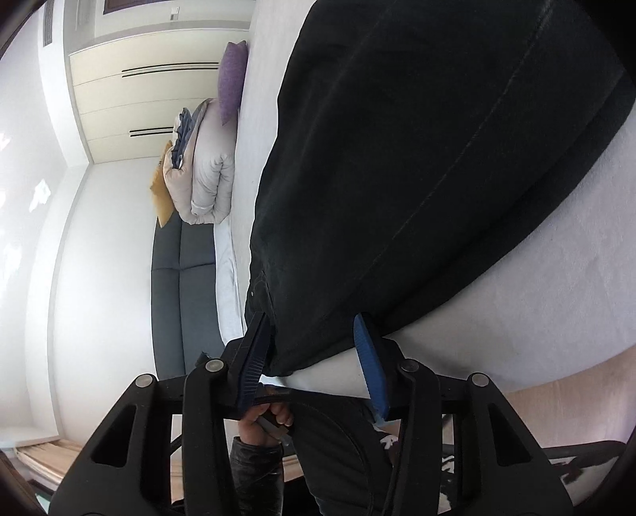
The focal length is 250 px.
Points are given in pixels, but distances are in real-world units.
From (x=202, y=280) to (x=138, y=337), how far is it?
74.6 centimetres

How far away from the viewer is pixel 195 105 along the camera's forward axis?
185.7 centimetres

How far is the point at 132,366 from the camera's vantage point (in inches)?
55.42

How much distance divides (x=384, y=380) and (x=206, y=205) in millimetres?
1174

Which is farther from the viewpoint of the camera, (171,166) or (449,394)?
(171,166)

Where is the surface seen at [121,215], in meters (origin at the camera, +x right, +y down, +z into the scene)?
(-2.035, -0.466, 1.981)

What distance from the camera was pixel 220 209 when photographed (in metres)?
1.114

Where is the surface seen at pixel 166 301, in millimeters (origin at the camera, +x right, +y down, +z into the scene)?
(-1173, 316, 1665)

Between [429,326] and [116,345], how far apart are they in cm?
221.0

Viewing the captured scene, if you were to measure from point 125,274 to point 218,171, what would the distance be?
1.542 metres

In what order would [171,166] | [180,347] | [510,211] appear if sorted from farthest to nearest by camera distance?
[180,347] → [171,166] → [510,211]

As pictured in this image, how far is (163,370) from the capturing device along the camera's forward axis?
1.391 meters

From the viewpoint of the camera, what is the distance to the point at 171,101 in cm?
171.7

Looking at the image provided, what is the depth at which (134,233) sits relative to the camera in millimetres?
1945

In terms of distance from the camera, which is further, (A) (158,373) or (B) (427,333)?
(A) (158,373)

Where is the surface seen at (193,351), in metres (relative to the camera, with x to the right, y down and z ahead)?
(-0.870, 0.636, 1.510)

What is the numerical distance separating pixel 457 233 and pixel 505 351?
4.9cm

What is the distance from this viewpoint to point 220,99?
81.6cm

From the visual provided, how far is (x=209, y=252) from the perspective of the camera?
188.0 cm

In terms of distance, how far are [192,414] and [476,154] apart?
120 mm

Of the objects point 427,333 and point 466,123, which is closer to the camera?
point 466,123

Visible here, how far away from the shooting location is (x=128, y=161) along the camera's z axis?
2.083 m

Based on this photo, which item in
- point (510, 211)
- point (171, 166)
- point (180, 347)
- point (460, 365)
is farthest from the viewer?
point (180, 347)
